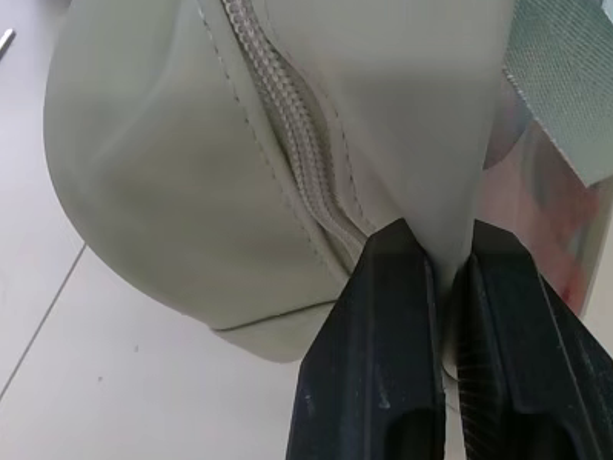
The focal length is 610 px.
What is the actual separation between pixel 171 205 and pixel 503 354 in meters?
0.074

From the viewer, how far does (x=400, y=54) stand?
2.96 inches

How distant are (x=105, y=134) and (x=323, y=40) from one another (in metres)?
0.051

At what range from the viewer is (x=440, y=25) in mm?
72

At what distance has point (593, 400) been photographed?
0.199 feet

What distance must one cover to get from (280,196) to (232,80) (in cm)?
2.4

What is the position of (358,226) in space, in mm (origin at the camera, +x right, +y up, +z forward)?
(9, 1, 108)

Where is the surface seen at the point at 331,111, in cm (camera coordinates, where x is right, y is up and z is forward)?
(0.4, 1.8, 9.2)

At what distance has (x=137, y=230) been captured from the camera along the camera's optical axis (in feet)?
0.412

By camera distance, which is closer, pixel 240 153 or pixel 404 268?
pixel 404 268

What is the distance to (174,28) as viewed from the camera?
107 mm

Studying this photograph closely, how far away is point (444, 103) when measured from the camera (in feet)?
0.242

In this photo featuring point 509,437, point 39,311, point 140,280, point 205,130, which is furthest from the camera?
point 39,311

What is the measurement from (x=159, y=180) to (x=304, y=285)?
0.132 ft

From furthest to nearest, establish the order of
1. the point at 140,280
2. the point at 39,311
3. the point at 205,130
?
the point at 39,311 → the point at 140,280 → the point at 205,130

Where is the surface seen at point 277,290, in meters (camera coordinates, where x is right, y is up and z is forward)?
(-0.006, -0.013, 0.138)

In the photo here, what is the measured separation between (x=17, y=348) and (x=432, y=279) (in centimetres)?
25.7

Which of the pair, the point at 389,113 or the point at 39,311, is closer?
the point at 389,113

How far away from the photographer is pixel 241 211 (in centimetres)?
11.8

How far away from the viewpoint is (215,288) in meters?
0.140

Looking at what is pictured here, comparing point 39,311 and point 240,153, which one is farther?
point 39,311

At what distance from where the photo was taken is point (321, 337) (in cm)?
7.0

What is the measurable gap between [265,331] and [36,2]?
1.119 feet
